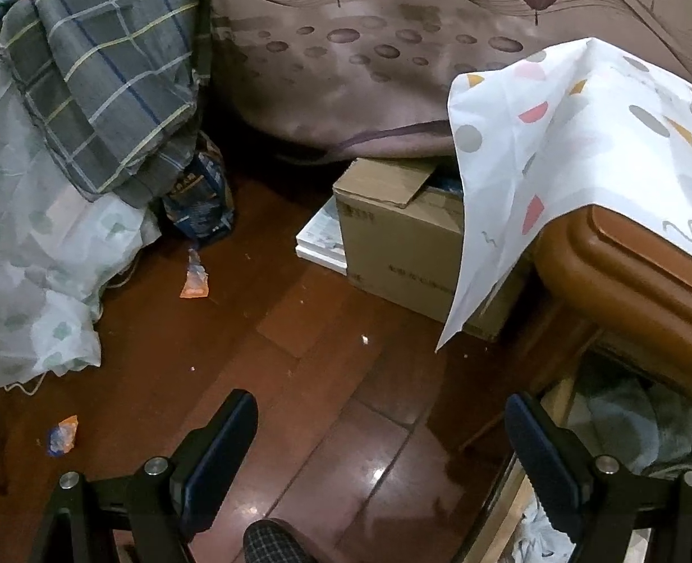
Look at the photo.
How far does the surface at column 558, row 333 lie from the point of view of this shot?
Estimated at 0.164 m.

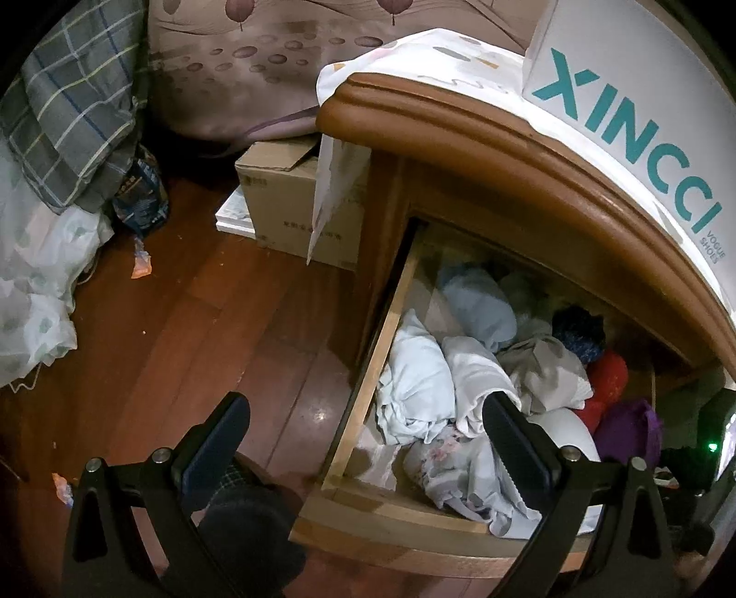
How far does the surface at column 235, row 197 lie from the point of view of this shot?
Estimated at 0.642 m.

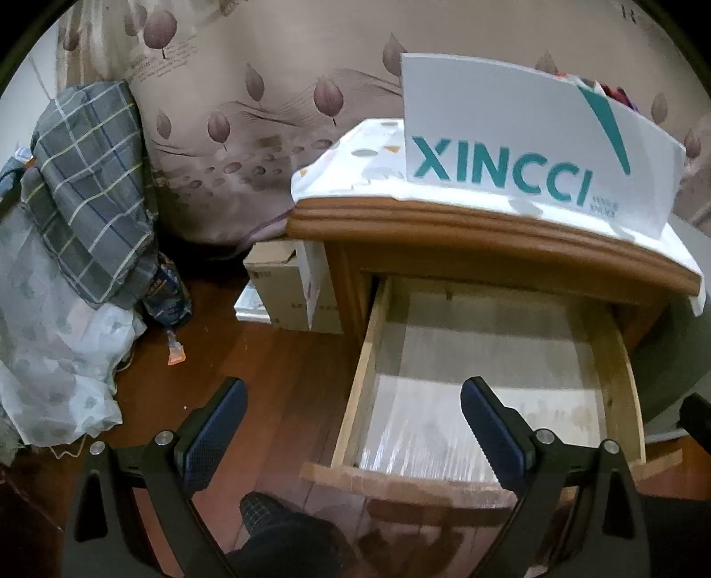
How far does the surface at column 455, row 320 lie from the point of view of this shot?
Estimated at 0.382 m.

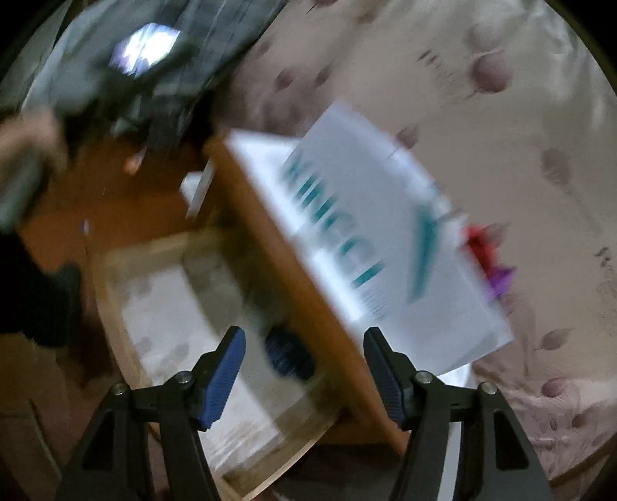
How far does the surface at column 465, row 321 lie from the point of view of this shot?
Estimated at 0.162 m.

